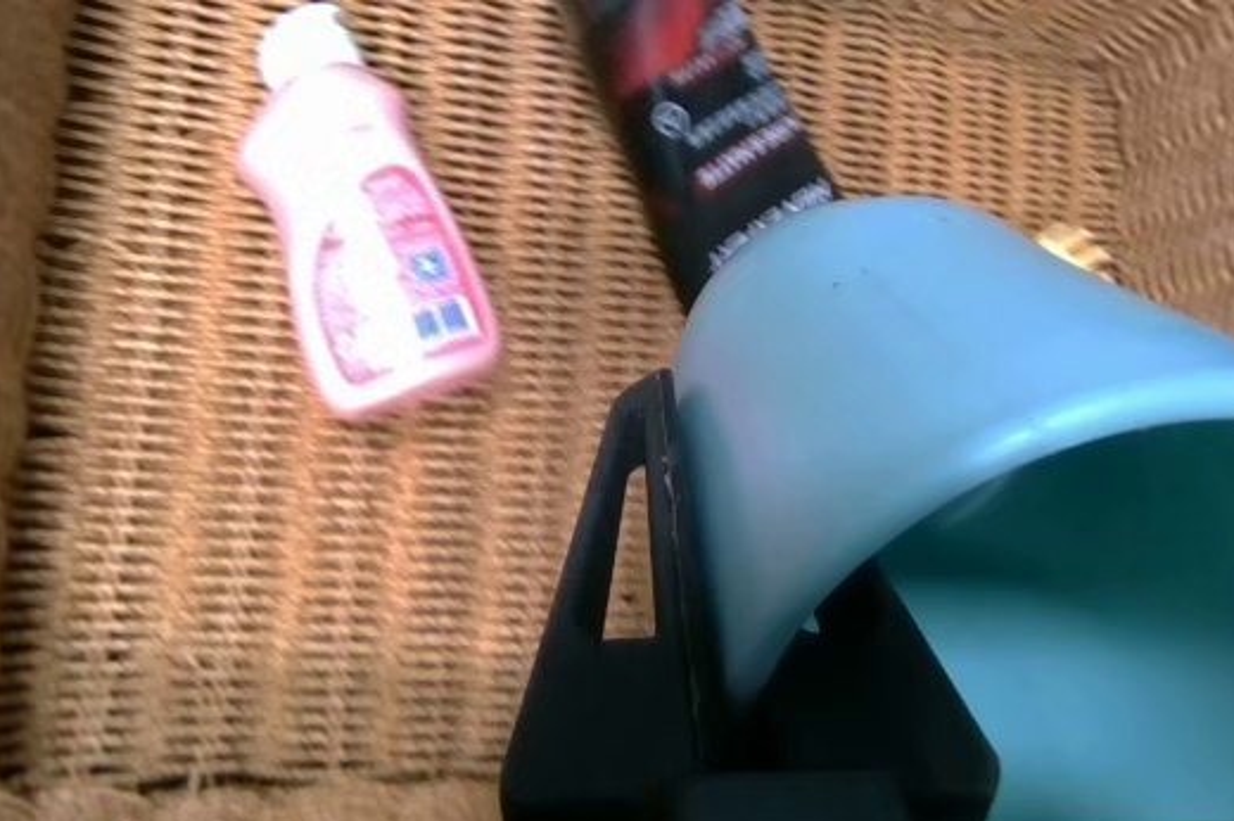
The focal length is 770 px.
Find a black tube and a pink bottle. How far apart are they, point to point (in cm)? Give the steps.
Black tube: at (703, 107), depth ~ 23.9 cm
Pink bottle: at (364, 209), depth ~ 21.1 cm
Offset in the image plane ~ 10.4 cm
Depth offset = 23.9 - 21.1 = 2.8 cm
Distance = sqrt(offset in the image plane**2 + depth offset**2) = sqrt(10.4**2 + 2.8**2) = 10.8 cm
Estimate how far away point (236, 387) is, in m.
0.230
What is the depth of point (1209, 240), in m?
0.284
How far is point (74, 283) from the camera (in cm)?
22.0
